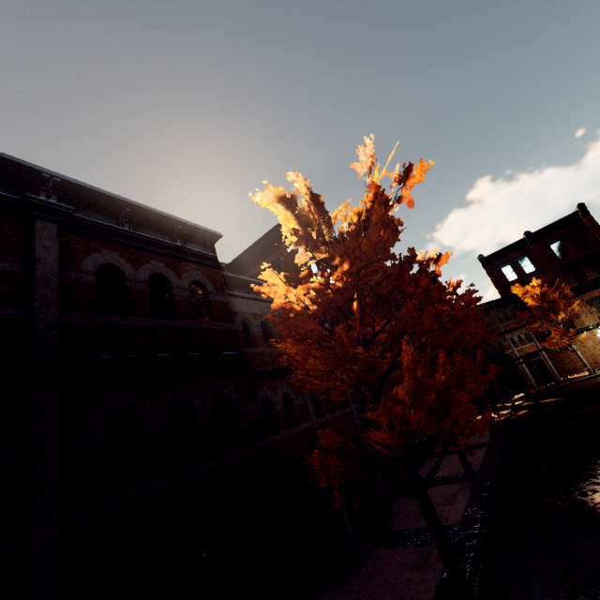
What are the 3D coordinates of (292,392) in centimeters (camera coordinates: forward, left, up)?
(1078, 25, -332)

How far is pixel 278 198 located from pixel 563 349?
35.1m

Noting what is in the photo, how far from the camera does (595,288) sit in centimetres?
3034

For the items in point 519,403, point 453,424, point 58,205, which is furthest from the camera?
point 519,403

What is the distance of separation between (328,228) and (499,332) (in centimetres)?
3224

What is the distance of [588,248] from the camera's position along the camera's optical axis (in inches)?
1220

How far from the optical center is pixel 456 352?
68.5 ft

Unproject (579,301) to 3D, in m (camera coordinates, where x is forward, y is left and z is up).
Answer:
(30.89, -28.82, -0.14)

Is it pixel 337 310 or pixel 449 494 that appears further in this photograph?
pixel 449 494

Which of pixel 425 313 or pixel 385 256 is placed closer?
pixel 425 313

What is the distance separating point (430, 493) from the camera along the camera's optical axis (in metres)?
12.6

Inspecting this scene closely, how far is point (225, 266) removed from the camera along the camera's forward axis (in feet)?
65.6

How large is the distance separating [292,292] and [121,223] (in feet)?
13.1

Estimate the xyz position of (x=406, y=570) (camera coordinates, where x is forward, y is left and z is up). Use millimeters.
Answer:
(7953, -2821, -7170)

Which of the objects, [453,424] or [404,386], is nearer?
[404,386]

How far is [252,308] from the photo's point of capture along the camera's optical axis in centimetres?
1106

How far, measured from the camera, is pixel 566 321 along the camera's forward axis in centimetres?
2983

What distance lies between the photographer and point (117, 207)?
645 cm

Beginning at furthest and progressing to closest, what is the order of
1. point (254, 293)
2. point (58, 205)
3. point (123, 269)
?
point (254, 293) → point (123, 269) → point (58, 205)

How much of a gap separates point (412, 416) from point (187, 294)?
18.8 ft

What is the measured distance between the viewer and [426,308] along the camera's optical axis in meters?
6.89

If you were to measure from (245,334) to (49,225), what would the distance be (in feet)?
21.0

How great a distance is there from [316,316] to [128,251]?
169 inches
